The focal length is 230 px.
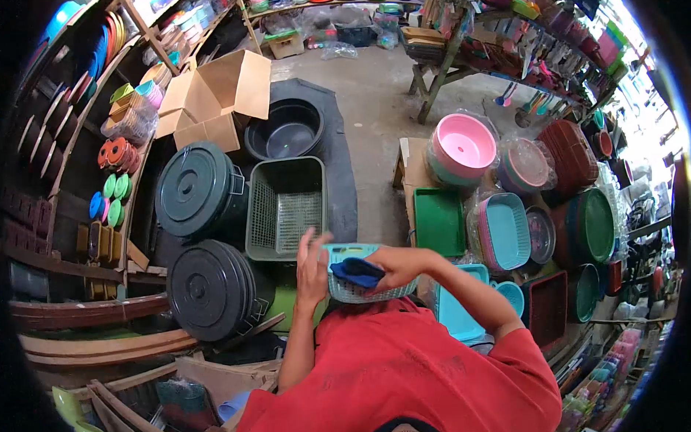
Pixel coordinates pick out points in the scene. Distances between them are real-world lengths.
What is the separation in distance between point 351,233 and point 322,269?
109.2 centimetres

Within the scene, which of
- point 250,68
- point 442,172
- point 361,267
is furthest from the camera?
point 250,68

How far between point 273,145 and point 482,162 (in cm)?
135.3

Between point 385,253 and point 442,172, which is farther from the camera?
point 442,172

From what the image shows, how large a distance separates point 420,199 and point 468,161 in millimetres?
383

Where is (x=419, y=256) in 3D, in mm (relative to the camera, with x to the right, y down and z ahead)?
(129, 71, 379)

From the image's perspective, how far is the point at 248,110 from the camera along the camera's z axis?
1.255 metres

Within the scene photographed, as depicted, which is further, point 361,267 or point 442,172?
point 442,172

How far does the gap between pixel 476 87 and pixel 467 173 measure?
2204mm

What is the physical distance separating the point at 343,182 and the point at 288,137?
1.764 ft

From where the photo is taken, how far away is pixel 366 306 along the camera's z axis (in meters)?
0.528

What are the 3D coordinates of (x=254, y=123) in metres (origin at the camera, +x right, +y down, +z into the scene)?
(-0.615, -0.623, 1.364)

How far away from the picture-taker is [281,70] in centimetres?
204.8

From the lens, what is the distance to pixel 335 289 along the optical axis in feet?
1.469

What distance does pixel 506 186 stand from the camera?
2.912 feet

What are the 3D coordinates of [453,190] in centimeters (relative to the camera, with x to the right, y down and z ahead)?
(55.6, -13.1, 107.6)

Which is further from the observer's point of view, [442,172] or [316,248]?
[442,172]

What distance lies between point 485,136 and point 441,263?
2.649 feet

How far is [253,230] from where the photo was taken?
120.3 cm

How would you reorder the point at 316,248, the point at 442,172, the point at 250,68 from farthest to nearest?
the point at 250,68 > the point at 442,172 > the point at 316,248

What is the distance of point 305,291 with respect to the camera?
446 mm

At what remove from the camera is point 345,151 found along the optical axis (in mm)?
1755

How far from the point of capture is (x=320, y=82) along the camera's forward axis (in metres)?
1.930
